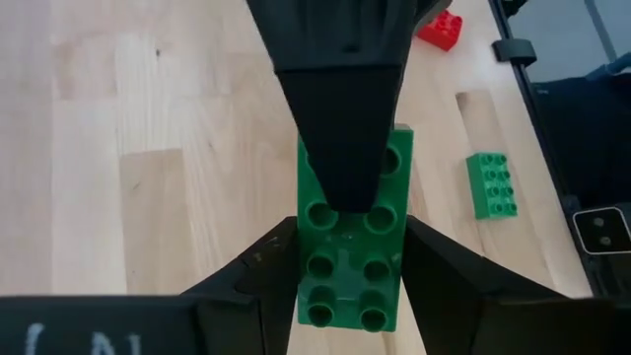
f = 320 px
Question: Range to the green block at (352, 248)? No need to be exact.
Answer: 9 centimeters or so.

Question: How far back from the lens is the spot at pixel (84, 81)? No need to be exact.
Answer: Roughly 26 centimeters from the viewpoint.

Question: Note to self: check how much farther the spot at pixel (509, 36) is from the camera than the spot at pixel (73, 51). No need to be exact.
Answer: Depth difference is 12 centimeters.

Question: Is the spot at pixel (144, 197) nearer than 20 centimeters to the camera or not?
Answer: No

